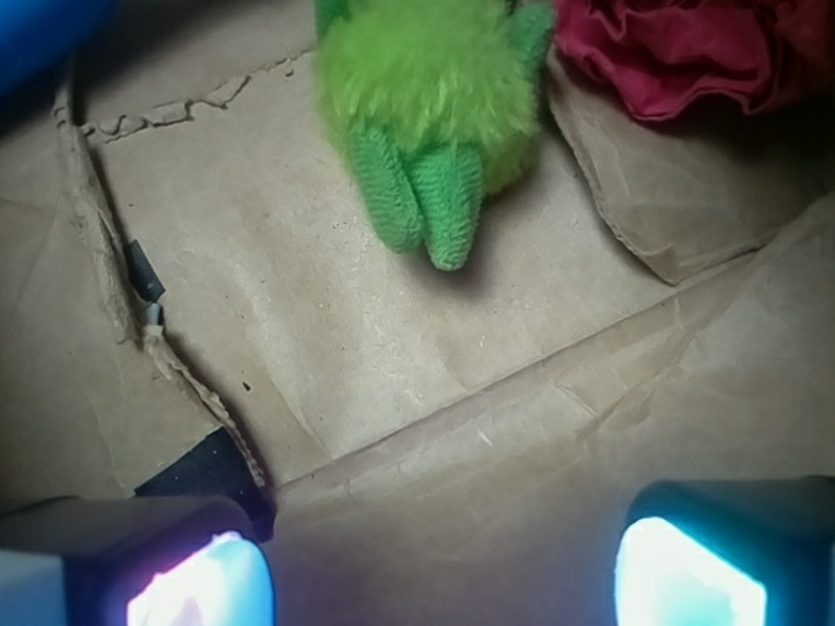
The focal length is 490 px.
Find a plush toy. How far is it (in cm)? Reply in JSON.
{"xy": [424, 112], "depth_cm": 8.4}
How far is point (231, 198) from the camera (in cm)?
11.0
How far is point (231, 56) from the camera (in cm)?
11.3
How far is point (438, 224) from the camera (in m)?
0.090
